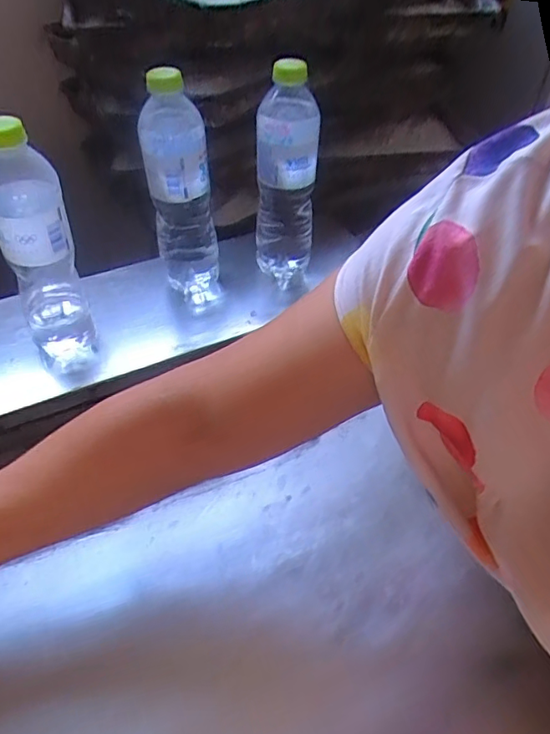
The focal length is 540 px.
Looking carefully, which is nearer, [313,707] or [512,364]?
[512,364]

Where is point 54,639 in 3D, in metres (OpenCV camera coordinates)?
(-0.174, 0.215, 0.429)

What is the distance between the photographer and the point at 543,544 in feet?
1.02

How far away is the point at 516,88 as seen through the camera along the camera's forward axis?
3.065ft

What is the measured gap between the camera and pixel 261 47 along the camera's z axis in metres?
0.67

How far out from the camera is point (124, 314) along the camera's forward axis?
0.62 m

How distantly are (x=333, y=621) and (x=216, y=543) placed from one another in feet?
0.39

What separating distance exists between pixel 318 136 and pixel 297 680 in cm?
50.4

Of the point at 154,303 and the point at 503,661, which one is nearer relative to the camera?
the point at 503,661

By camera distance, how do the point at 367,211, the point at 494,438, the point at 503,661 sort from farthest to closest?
the point at 367,211 > the point at 503,661 > the point at 494,438

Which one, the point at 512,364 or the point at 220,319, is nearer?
the point at 512,364

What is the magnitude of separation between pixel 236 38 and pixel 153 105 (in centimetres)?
19.8

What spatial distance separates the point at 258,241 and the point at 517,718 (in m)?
0.53

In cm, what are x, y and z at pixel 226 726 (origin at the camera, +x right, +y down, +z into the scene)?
(-3.5, 25.9, 39.1)

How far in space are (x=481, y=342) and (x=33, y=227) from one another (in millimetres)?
364

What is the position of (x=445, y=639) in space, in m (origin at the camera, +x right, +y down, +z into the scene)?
(0.140, 0.224, 0.446)

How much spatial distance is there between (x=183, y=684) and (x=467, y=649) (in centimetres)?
22.9

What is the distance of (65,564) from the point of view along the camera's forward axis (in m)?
0.47

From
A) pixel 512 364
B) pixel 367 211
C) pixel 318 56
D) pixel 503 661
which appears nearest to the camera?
pixel 512 364

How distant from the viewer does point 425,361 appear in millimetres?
286

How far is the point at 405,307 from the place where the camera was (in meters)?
0.28

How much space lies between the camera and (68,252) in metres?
0.49

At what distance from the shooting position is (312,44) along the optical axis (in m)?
0.75
